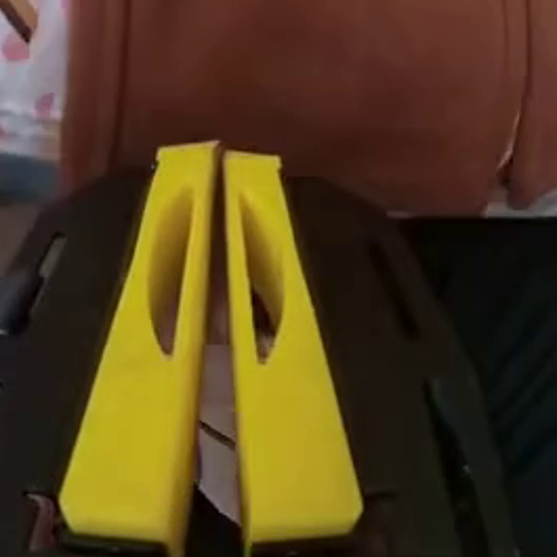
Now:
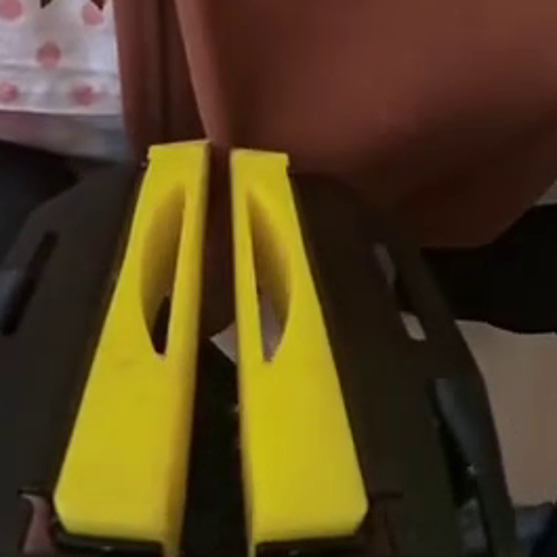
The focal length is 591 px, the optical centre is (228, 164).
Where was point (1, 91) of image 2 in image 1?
out of view
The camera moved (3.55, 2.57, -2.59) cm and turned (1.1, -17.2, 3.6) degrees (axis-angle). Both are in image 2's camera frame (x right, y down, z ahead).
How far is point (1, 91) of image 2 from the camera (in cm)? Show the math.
Match in image 1: out of view, so can't triangulate
Depth by eye ≈ 21.9 cm
